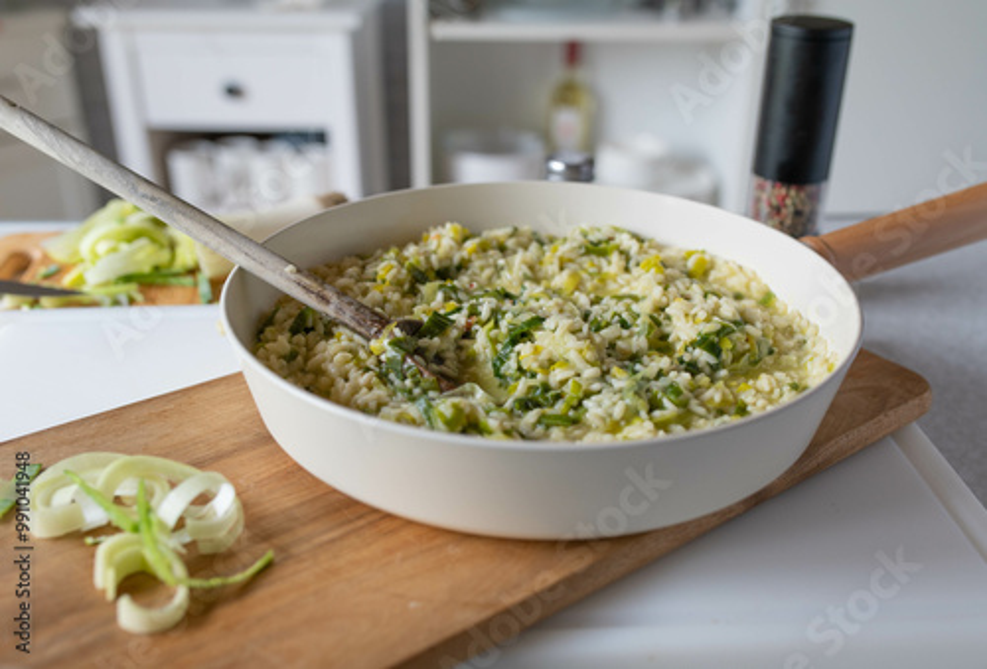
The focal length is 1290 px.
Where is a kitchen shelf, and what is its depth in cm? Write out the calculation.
Location: (583, 28)
Opposite edges: (429, 28), (733, 28)
Size in pixels = 733 - 429 = 304 px
True size ≈ 61.0 cm
Distance = focal length × true size / size in pixels = 1290 × 61.0 / 304 = 258.8 cm
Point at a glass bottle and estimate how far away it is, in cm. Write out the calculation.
Location: (571, 107)
Opposite edges: (569, 150), (573, 42)
Size in pixels = √((573 - 569)² + (150 - 42)²) = 108 px
True size ≈ 25.0 cm
Distance = focal length × true size / size in pixels = 1290 × 25.0 / 108 = 298.6 cm
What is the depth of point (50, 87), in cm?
296.4
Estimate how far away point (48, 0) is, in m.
3.124
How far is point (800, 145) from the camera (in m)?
1.718
